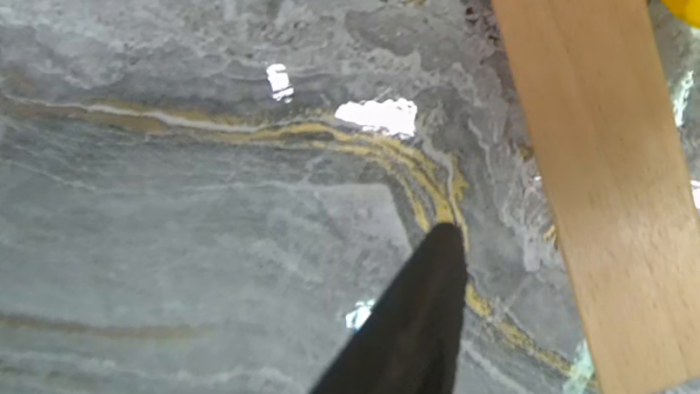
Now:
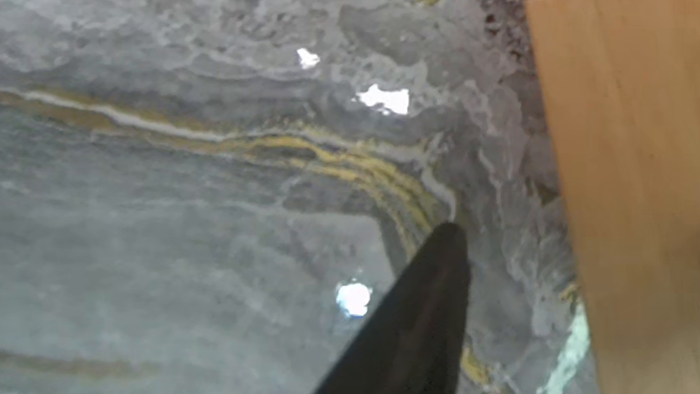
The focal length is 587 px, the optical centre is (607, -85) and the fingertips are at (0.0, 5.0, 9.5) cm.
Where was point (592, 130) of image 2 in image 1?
[555, 90]
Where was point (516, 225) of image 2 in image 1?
[504, 180]
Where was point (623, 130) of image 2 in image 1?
[579, 88]
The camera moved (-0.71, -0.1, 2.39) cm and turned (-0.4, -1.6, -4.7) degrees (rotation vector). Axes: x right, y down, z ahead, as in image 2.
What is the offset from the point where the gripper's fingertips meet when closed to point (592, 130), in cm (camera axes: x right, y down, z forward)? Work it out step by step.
Match in image 1: (555, 90)
Lens distortion: small
With the camera's turn undone = (555, 90) rotated by (0.4, 1.6, 4.7) degrees = (558, 81)
Disparity in y = 81 - 130 = -49 px
Pixels from centre = 81 - (-85) = 166 px
Depth = (focal length * move down - pixels from centre * move ahead) / disparity = (587 * (-0.1) - 166 * 2.39) / (-49) = (-58.7 - 396.74) / (-49) = -455.44 / (-49) = 9.3 cm
Right of the camera ~ -0.2 cm
Down from the camera ~ 3.2 cm
From the fingertips = (right, down, depth) - fingertips = (-0.2, 3.2, 9.3) - (0.0, 5.0, 9.5) = (-0.2, -1.8, -0.2) cm
Would closing now pinch that exact spot? maybe
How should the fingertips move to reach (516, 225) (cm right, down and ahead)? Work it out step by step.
Match in image 1: (504, 180)
Lens distortion: small
With the camera's turn undone = (504, 180) rotated by (0.4, 1.6, 4.7) degrees = (500, 165)
Disparity in y = 165 - 225 = -60 px
Pixels from centre = 165 - (-85) = 250 px
Depth = (focal length * move down - pixels from centre * move ahead) / disparity = (587 * (-0.1) - 250 * 2.39) / (-60) = (-58.7 - 597.5) / (-60) = -656.2 / (-60) = 10.9 cm
Right of the camera ~ -1.7 cm
Down from the camera ~ 5.4 cm
From the fingertips = (right, down, depth) - fingertips = (-1.7, 5.4, 10.9) - (0.0, 5.0, 9.5) = (-1.7, 0.4, 1.4) cm
Would closing now pinch that exact spot? maybe
